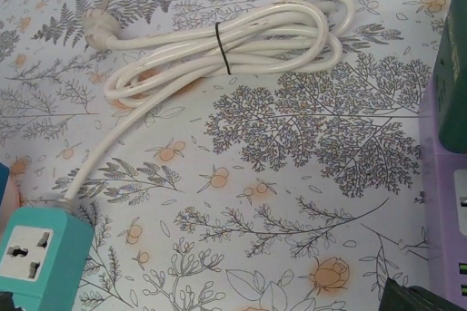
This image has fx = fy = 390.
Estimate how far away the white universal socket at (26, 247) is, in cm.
23.8
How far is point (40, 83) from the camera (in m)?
0.369
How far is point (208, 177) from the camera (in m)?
0.267
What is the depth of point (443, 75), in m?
0.178
